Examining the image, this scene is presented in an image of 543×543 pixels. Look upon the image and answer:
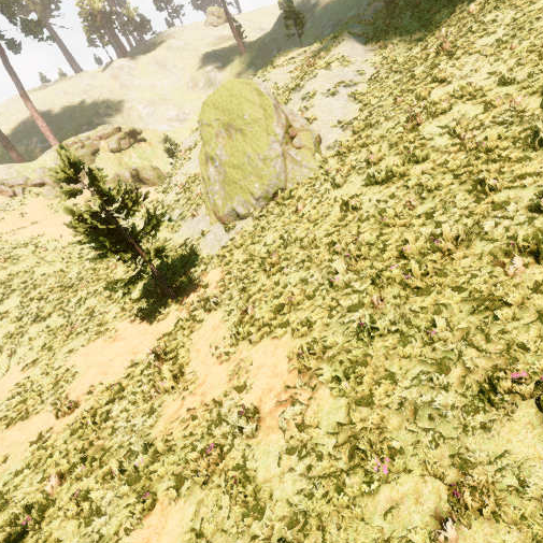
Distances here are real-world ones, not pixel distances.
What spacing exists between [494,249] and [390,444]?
378 cm

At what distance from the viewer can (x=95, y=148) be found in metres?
35.9

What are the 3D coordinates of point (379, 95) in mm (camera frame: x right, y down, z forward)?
(4660, -7578, 14464)

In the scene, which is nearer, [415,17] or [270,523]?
[270,523]

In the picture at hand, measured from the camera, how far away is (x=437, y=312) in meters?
5.48

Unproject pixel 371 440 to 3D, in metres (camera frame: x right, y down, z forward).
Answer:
(1.33, 2.23, 4.46)

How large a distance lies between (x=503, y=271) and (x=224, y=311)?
300 inches

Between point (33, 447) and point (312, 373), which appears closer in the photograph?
point (312, 373)

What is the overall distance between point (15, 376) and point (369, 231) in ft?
50.0

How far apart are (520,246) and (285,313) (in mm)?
5153

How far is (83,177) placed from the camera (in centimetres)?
3502

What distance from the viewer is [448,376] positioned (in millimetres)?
4444

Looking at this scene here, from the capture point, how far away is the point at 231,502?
5.16 metres

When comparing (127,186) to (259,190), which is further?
(259,190)

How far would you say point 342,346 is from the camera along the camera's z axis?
20.7 ft

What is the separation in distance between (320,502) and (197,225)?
13.9m

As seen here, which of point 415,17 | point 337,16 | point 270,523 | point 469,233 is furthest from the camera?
point 337,16

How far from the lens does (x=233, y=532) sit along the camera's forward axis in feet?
15.9

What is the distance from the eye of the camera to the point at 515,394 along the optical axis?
3.92 metres

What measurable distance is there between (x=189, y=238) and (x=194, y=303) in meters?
4.61

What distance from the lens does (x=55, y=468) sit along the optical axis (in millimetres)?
8320

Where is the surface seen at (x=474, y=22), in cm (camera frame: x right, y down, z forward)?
(855, -1046, 1382)

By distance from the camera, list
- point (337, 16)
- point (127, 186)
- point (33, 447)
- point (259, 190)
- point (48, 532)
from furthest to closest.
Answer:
point (337, 16), point (259, 190), point (127, 186), point (33, 447), point (48, 532)
